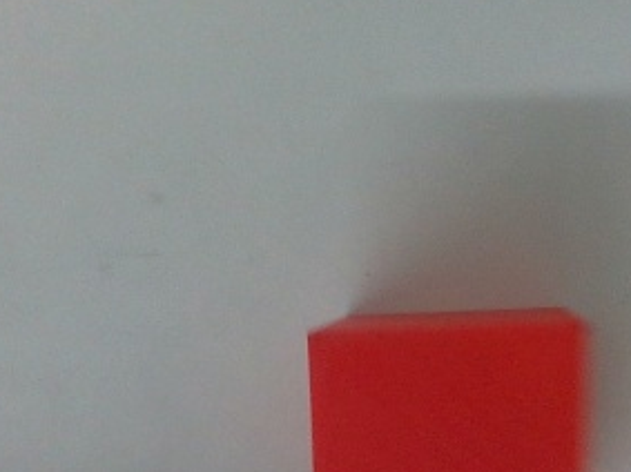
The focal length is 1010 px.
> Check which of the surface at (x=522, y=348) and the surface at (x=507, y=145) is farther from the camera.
the surface at (x=507, y=145)
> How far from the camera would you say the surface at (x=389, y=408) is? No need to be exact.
approx. 179 mm
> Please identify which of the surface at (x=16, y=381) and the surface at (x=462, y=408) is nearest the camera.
the surface at (x=462, y=408)
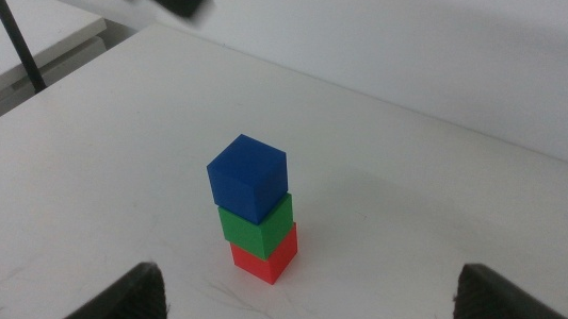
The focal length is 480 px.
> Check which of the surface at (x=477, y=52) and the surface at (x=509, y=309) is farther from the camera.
the surface at (x=477, y=52)
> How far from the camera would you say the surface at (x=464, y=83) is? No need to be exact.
approx. 617 mm
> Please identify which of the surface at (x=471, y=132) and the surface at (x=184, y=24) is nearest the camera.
the surface at (x=471, y=132)
